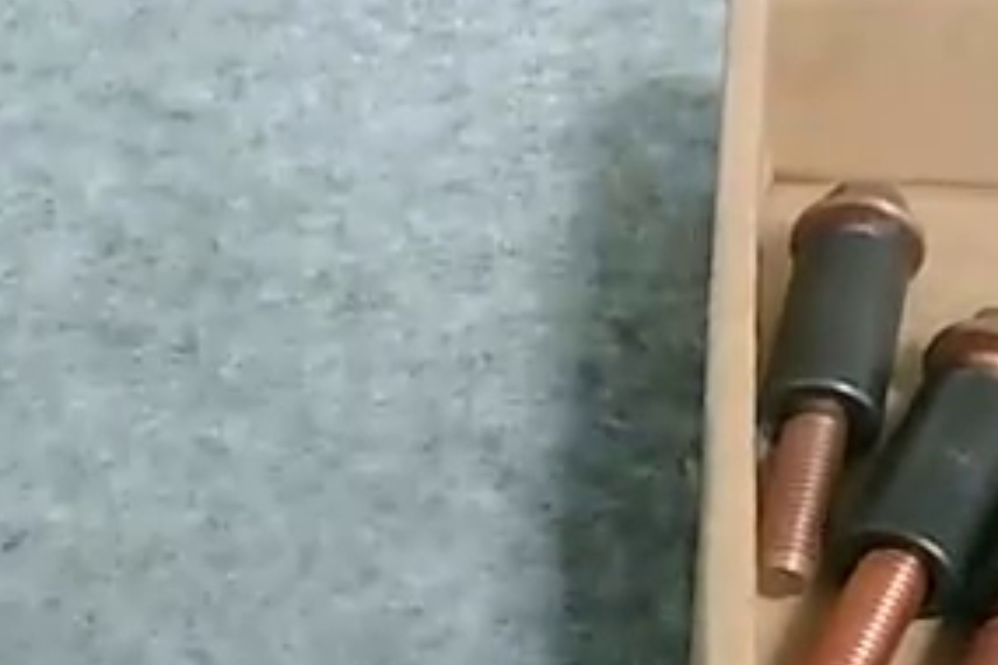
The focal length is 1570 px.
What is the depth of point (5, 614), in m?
0.237
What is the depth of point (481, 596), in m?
0.233
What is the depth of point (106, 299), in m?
0.279
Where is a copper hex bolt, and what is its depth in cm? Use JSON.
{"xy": [859, 246], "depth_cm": 24.8}
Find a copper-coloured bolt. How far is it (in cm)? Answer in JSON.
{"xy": [961, 442], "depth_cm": 22.5}
